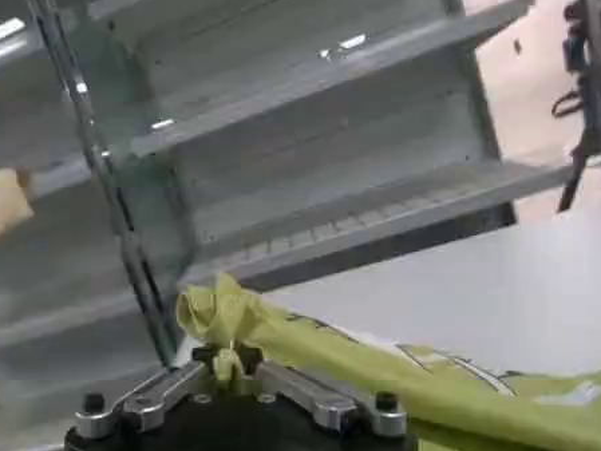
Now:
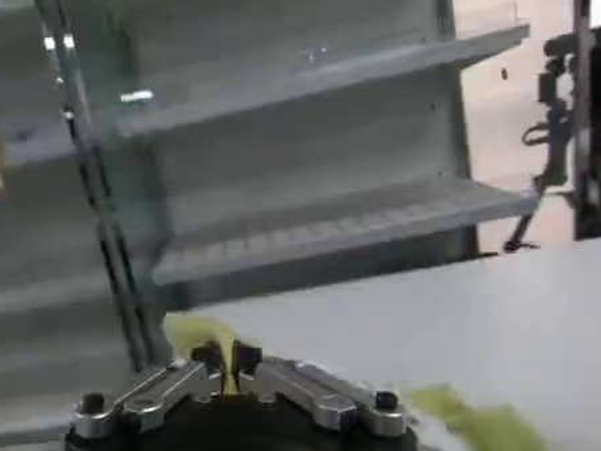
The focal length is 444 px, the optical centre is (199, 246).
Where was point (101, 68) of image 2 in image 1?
[112, 95]
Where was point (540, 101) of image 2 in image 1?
[567, 69]
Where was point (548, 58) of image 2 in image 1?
[569, 23]
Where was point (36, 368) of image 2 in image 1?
[84, 388]
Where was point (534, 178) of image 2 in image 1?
[572, 149]
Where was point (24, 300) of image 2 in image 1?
[62, 320]
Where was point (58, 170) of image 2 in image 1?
[87, 196]
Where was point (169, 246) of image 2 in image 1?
[193, 260]
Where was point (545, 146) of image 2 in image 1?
[579, 114]
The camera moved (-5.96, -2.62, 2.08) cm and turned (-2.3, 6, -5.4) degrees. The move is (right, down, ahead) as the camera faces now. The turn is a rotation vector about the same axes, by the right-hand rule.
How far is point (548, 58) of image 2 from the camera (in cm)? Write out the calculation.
Match in image 1: (569, 23)
Lens distortion: small
Without the rotation = (569, 23) rotated by (2.3, -6, 5.4) degrees = (520, 51)
Shift in x = 520 - 548 = -28 px
Pixels from centre = 520 - 199 = 321 px
Depth = (focal length * move right - pixels from centre * move ahead) / shift = (444 * (-5.96) - 321 * 2.08) / (-28) = (-2646.24 - 667.68) / (-28) = -3313.92 / (-28) = 118.4 cm
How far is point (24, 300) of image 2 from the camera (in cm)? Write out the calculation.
Match in image 1: (62, 320)
Lens distortion: small
Without the rotation = (62, 320) rotated by (2.3, -6, 5.4) degrees = (4, 288)
Shift in x = 4 - 24 = -20 px
Pixels from centre = 4 - 199 = -195 px
Depth = (focal length * move right - pixels from centre * move ahead) / shift = (444 * (-5.96) - (-195) * 2.08) / (-20) = (-2646.24 - (-405.6)) / (-20) = -2240.64 / (-20) = 112.0 cm
